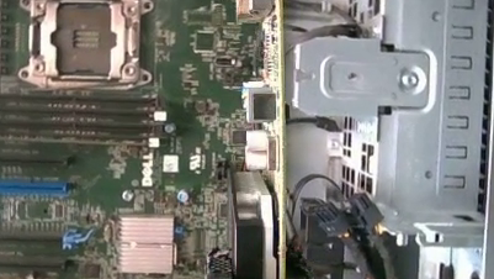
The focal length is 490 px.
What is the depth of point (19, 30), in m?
0.375
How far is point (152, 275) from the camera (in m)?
0.386
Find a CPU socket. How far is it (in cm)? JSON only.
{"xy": [84, 33], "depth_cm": 37.5}
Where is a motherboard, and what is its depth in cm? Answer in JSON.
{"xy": [79, 68], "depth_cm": 37.6}
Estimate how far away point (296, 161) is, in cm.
39.9
